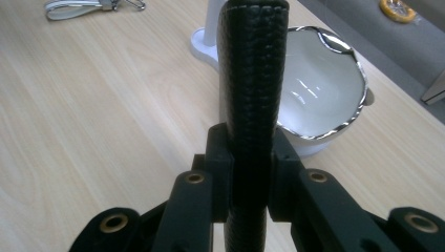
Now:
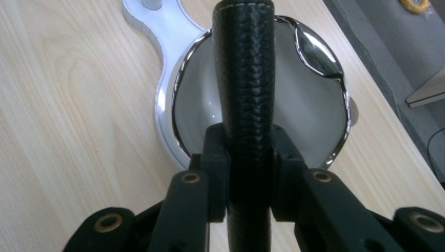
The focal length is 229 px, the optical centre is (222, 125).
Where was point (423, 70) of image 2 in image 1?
[430, 69]
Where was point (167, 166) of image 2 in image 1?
hidden
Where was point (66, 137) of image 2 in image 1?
[175, 132]
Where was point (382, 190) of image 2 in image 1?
[412, 149]
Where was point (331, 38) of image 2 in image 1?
hidden
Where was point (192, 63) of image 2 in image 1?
hidden
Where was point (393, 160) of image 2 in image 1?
[413, 126]
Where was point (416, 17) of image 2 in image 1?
[406, 26]
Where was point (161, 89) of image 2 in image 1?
hidden
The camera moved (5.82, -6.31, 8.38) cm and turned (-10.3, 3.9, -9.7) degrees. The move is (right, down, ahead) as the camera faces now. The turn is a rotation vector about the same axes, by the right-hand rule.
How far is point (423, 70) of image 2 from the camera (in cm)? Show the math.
In image 1: (430, 69)
Lens distortion: small
With the camera's turn undone = (430, 69) rotated by (10.3, -3.9, 9.7) degrees = (421, 63)
Disparity in y = 63 - 70 = -7 px, too small to triangulate
Estimated depth ~ 148.6 cm
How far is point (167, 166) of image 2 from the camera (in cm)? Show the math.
In image 1: hidden, so can't triangulate
Estimated depth ~ 21.2 cm
